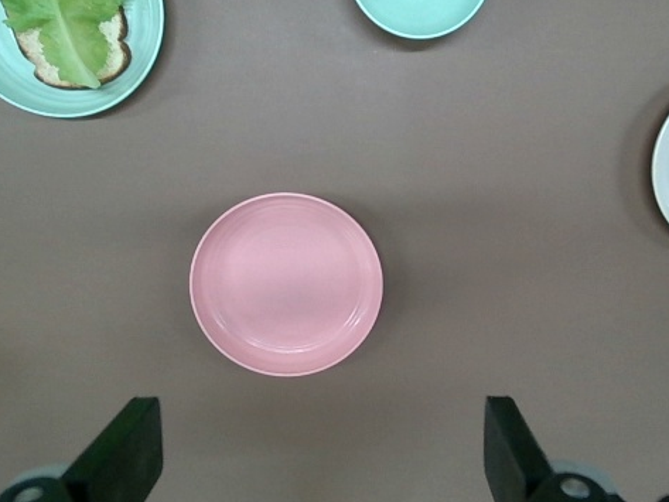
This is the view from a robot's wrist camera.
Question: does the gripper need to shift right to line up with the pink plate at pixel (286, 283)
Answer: No.

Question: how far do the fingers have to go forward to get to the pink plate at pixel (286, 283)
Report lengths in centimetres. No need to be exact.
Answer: 42

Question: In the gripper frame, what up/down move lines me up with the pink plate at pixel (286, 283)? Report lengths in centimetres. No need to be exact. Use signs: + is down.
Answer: 6

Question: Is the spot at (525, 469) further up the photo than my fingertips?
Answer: No.

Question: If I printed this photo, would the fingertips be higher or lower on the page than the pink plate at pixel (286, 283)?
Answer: Lower.

